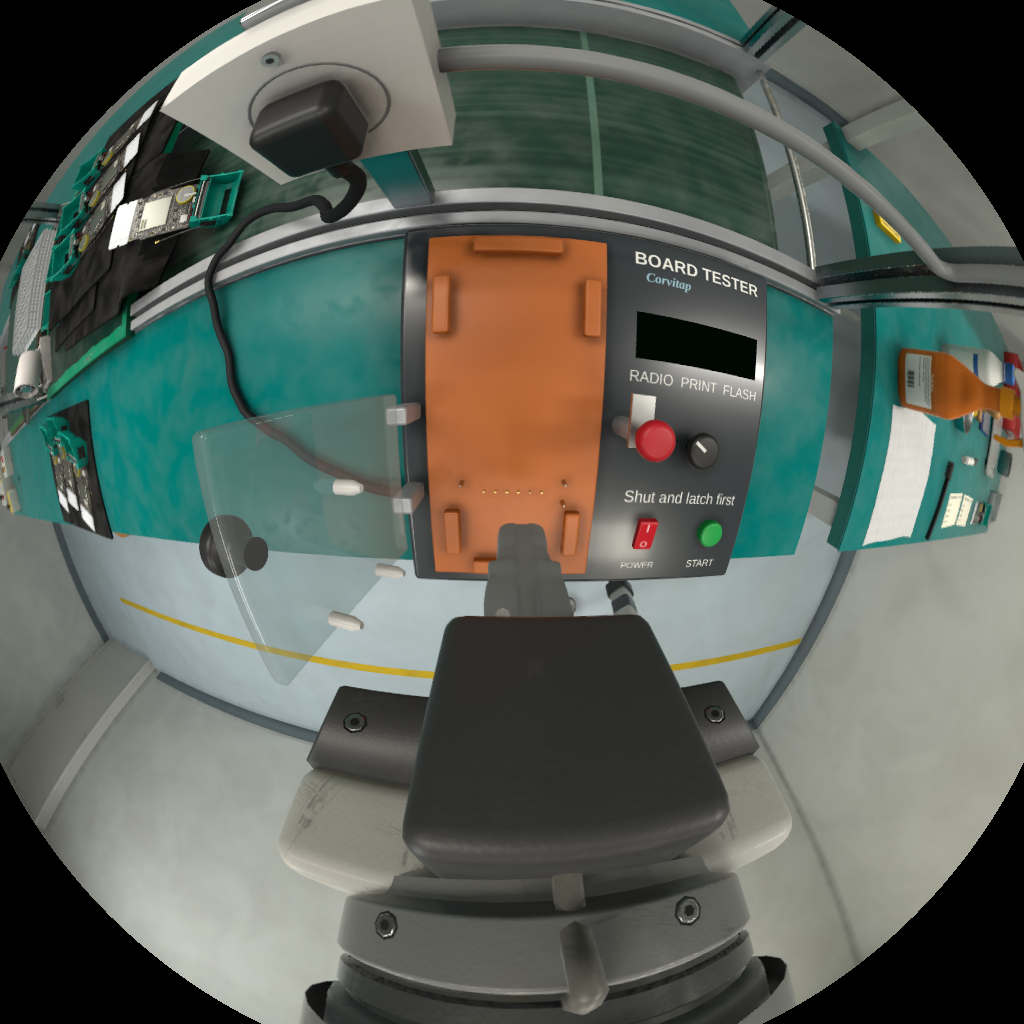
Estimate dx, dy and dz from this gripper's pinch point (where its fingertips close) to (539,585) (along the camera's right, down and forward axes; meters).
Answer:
(0.005, 0.011, -0.055)

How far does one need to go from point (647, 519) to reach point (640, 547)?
2.2 centimetres

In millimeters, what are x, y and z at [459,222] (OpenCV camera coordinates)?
(-37, -205, 181)

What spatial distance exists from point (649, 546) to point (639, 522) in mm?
23

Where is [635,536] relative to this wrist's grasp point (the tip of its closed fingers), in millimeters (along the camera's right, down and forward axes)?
(80, 4, 57)

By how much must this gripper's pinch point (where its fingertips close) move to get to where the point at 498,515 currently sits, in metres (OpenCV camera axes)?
(-0.013, -0.011, 0.047)

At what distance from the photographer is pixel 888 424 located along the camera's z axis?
0.236 meters

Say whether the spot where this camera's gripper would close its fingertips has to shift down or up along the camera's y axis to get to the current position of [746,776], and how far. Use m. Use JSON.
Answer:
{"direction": "down", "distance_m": 0.031}

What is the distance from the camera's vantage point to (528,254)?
0.155 metres

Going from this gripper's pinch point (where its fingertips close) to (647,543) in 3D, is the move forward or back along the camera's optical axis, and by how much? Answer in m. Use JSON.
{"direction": "forward", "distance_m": 0.058}

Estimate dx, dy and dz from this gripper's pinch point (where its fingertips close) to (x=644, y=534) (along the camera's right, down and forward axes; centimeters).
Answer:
(8.6, 0.2, 5.3)

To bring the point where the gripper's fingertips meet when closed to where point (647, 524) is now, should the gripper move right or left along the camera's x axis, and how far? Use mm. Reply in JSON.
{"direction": "right", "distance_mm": 86}

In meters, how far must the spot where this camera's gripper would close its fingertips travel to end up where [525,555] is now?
0.034

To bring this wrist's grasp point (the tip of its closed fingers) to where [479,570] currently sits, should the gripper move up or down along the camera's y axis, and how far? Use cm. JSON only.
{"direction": "down", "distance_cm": 2.5}

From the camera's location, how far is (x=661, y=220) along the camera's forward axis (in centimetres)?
17.4

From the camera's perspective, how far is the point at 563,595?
0.108 m

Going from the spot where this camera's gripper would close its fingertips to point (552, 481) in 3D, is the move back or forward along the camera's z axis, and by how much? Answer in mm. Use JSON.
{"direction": "forward", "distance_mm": 40}

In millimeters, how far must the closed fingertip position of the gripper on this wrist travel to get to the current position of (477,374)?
96

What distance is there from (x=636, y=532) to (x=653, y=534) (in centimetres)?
1.2

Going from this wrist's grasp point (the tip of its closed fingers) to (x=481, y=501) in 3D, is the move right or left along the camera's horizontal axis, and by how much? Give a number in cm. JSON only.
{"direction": "left", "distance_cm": 2.3}
